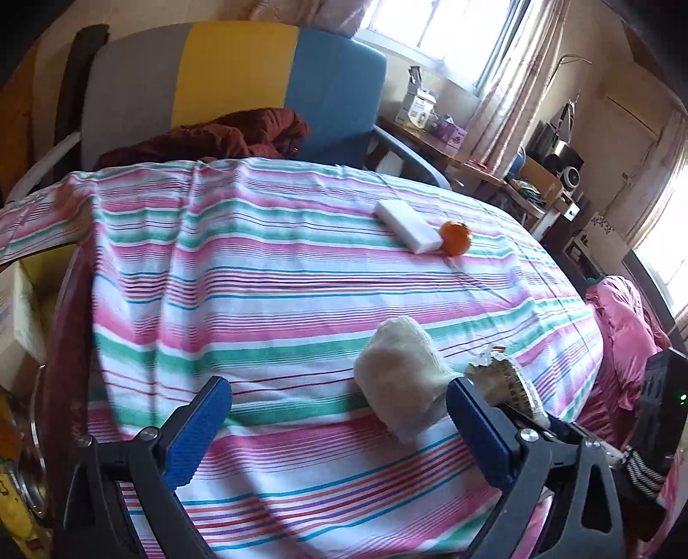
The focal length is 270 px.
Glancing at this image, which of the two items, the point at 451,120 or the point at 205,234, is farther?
the point at 451,120

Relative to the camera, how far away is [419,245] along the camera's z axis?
32.4cm

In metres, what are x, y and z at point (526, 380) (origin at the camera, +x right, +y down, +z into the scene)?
(0.131, 0.056, 0.145)

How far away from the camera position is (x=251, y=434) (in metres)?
0.140

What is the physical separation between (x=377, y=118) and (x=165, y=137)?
1.055 metres

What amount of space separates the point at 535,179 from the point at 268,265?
2310mm

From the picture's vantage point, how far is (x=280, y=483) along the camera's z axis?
0.124 metres

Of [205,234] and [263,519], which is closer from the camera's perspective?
[263,519]

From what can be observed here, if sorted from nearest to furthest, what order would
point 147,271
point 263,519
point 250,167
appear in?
point 263,519 < point 147,271 < point 250,167

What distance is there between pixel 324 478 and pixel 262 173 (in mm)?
381

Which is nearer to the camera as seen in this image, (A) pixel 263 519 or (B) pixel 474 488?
(A) pixel 263 519

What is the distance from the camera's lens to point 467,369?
16.6 centimetres

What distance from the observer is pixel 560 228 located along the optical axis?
6.034 feet

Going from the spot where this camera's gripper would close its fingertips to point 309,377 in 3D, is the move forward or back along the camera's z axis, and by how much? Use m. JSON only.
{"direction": "forward", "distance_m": 0.047}

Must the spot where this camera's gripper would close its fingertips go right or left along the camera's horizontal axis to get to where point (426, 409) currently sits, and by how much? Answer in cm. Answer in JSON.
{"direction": "right", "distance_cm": 5.1}

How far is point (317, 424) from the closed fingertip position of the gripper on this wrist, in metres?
0.054

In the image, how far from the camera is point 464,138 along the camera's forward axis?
3.677ft

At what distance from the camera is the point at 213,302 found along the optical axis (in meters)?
0.191

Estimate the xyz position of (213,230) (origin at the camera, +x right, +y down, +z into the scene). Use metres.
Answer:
(-0.127, -0.071, 0.241)

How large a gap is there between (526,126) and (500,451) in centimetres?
186.3

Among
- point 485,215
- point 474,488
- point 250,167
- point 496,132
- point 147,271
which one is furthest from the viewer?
point 496,132

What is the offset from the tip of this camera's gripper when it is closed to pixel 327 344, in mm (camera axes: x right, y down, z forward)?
(-8, -1, 70)

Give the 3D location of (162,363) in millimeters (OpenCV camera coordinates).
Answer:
(-118, 42, 146)

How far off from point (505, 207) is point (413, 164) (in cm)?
122.5

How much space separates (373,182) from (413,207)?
0.086 m

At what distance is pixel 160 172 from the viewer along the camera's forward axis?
0.282 metres

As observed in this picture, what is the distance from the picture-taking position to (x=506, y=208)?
151.3cm
